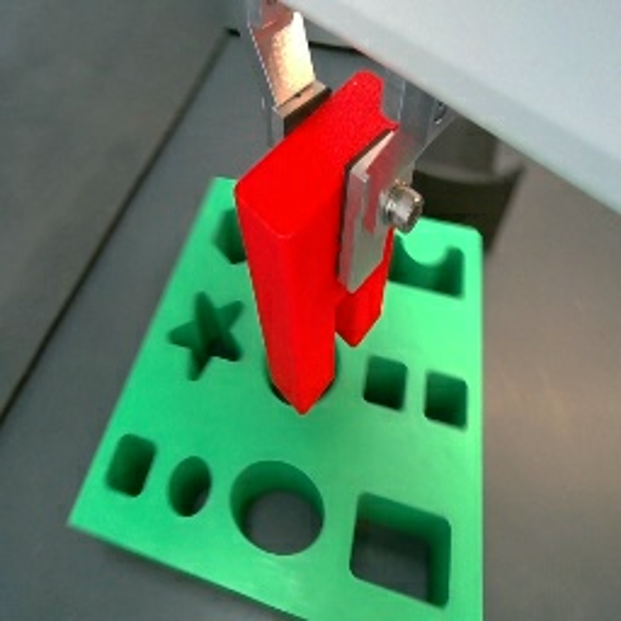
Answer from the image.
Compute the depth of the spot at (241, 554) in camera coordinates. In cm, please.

20.6 centimetres

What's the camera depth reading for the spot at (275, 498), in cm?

26.3 centimetres

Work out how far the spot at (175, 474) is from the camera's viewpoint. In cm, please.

23.0 centimetres

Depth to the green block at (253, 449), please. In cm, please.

23.1 centimetres

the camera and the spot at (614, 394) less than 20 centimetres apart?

no

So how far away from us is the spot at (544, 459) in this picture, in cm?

27.1 centimetres

